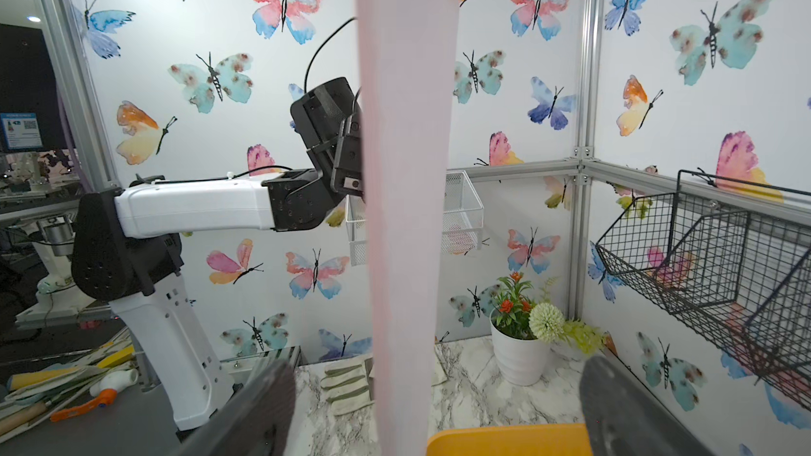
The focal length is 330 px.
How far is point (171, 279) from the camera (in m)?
0.419
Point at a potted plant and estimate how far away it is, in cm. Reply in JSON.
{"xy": [529, 324], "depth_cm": 63.8}
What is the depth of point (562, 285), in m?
0.880
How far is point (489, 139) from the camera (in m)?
0.775
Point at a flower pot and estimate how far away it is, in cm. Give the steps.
Pixel: (519, 355)
Opposite edges: (494, 351), (544, 368)
Apparent span = √((544 - 494)² + (368 - 351)²) = 53 px
Physical span ≈ 10.2 cm
Distance = focal length · physical span / apparent span = 330 · 10.2 / 53 = 63.5 cm
